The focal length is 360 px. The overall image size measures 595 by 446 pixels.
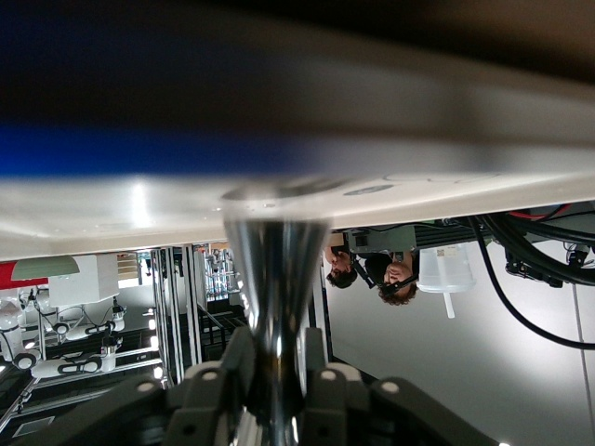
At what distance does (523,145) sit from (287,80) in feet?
0.239

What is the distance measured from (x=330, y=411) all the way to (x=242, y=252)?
0.058m

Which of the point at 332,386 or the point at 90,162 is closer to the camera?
the point at 90,162

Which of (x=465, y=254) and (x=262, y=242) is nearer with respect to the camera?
(x=262, y=242)

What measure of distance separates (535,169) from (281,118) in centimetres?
11.6

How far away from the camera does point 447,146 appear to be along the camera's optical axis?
0.273 ft

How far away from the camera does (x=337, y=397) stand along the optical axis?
0.347 ft

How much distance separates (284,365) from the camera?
124mm

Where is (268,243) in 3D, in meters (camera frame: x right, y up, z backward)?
(-0.011, -0.006, -0.123)

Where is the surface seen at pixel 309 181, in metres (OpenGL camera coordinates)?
(0.003, 0.015, -0.118)

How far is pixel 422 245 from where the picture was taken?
448 mm

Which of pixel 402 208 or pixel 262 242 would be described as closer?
pixel 262 242

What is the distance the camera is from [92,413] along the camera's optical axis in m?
0.097

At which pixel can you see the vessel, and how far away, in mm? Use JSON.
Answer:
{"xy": [275, 279], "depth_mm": 122}

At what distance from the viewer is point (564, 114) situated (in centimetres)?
7.0

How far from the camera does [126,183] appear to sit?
9.2 centimetres

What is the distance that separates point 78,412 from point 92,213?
0.274 feet

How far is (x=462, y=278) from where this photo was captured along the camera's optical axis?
0.731m
